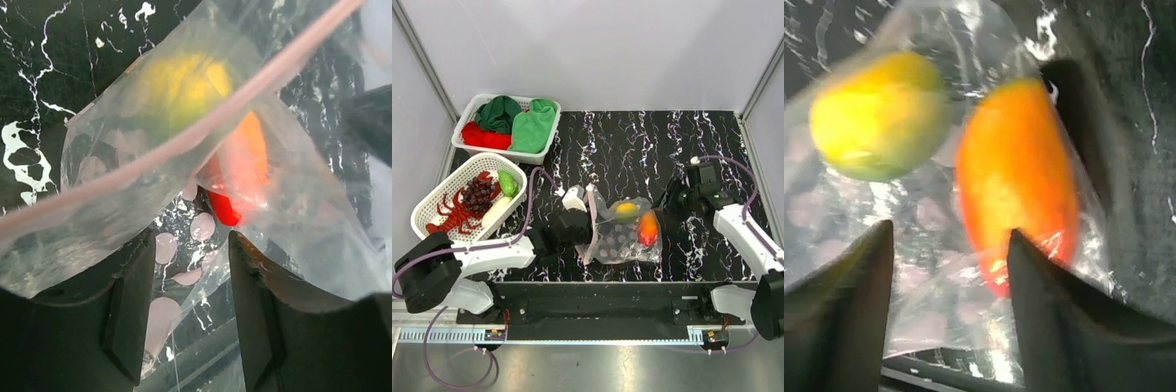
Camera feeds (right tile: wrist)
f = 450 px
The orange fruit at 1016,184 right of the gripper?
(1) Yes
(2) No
1

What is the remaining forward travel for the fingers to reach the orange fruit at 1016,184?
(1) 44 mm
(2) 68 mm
1

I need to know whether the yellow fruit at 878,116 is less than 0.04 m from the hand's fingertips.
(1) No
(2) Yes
1

